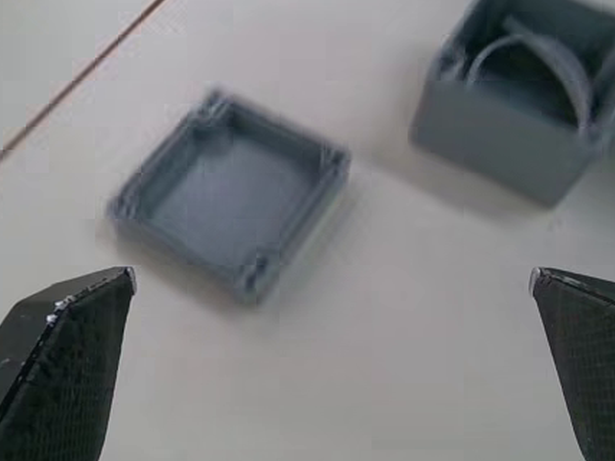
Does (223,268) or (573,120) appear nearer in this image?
(223,268)

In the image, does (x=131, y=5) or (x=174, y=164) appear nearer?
(x=174, y=164)

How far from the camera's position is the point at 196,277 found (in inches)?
8.49

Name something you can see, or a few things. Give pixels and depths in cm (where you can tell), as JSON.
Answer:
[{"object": "lid", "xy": [229, 192], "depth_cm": 23.4}, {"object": "box", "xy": [530, 82]}]

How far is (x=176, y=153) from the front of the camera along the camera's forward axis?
0.235 meters

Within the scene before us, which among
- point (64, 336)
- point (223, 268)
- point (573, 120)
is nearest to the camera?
point (64, 336)

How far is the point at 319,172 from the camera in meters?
0.241

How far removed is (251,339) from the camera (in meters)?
0.203

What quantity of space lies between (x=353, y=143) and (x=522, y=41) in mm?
90

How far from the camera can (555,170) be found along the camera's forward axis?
9.02 inches

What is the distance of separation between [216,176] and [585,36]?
0.168 meters

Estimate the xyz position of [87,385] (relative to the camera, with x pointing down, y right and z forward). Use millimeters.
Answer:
(21, -30, 76)

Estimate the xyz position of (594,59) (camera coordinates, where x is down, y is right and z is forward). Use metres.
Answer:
(-0.073, 0.123, 0.249)

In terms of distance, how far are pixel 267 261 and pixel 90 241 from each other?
0.072m

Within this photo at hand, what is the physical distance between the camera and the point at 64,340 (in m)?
0.070

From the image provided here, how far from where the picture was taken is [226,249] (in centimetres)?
22.0

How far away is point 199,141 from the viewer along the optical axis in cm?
24.3

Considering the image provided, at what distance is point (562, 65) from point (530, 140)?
0.166 feet
